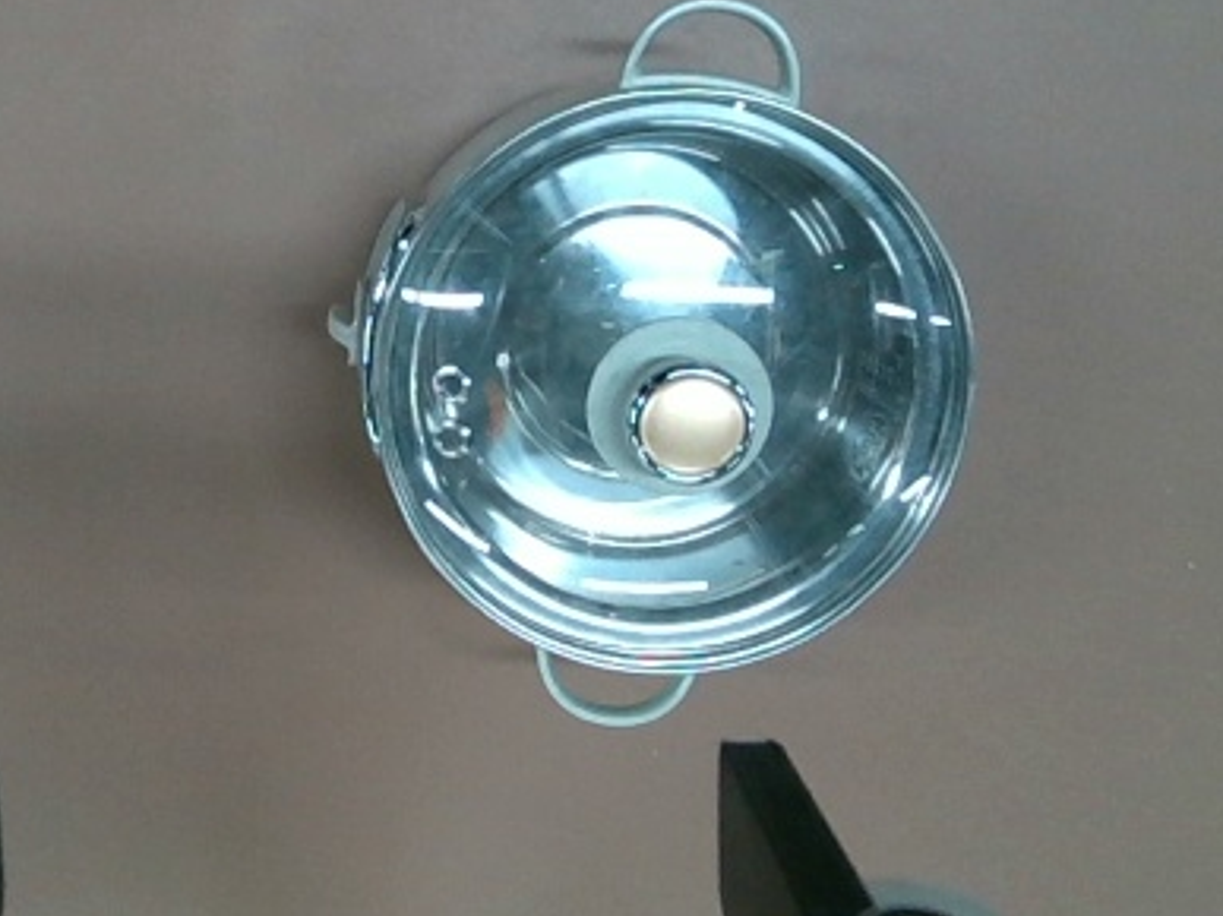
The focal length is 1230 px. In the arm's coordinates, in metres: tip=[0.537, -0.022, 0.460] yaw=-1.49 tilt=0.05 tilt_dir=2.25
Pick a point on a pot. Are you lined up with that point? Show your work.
Pot: pixel (662, 345)
Where the gripper would land: (445, 337)
Error right in the picture ≈ 0.083 m
Error up in the picture ≈ 0.005 m
Picture right, in the arm's axes = (cos(yaw), sin(yaw)) = (cos(-1.49), sin(-1.49)) = (0.081, -0.997)
Picture up, in the arm's axes = (-sin(yaw), cos(yaw)) = (0.997, 0.081)
Move = error right × picture right + error up × picture up = 0.083 × (0.081, -0.997) + 0.005 × (0.997, 0.081) = (0.012, -0.082) m
New position = tip + move = (0.537, -0.022) + (0.012, -0.082) = (0.549, -0.104) m
Length of the move = √(0.012² + (-0.082)²) = 0.083 m
Lined up (within 0.02 m)? 0.083 ≥ 0.02, so no
